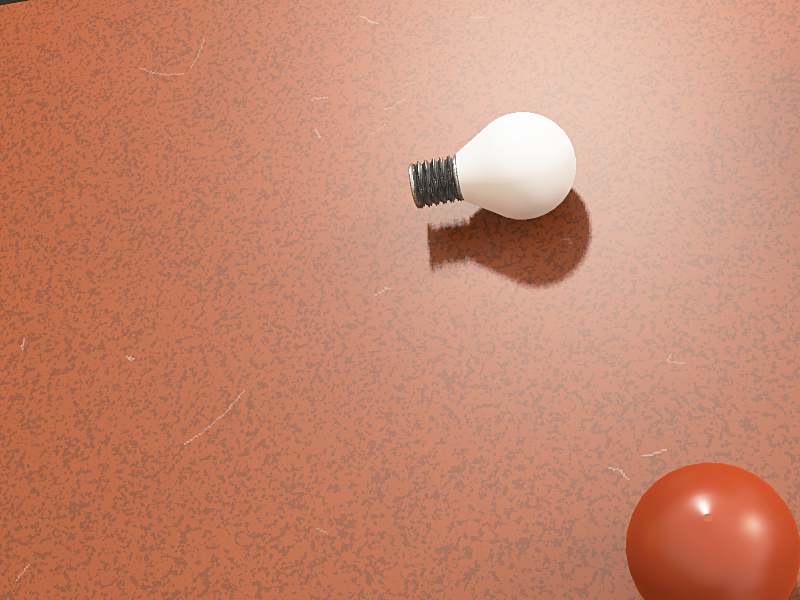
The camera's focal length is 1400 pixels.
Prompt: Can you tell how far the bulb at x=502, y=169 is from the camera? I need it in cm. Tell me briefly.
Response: Its depth is about 38.6 cm.

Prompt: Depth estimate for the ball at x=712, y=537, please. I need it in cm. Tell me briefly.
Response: About 30.8 cm from the camera.

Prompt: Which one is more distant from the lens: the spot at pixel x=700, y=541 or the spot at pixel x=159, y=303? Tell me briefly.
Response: That would be the spot at pixel x=159, y=303.

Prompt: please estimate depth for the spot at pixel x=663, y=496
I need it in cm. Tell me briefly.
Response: I'd say 31.9 cm.

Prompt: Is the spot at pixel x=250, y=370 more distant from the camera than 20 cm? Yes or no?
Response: yes

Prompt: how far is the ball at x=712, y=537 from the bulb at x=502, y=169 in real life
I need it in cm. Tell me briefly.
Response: Somewhere around 12.4 cm.

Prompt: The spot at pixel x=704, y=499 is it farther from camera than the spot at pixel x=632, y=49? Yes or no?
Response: no

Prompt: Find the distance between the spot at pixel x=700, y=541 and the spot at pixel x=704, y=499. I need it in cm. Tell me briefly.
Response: Roughly 1.0 cm.

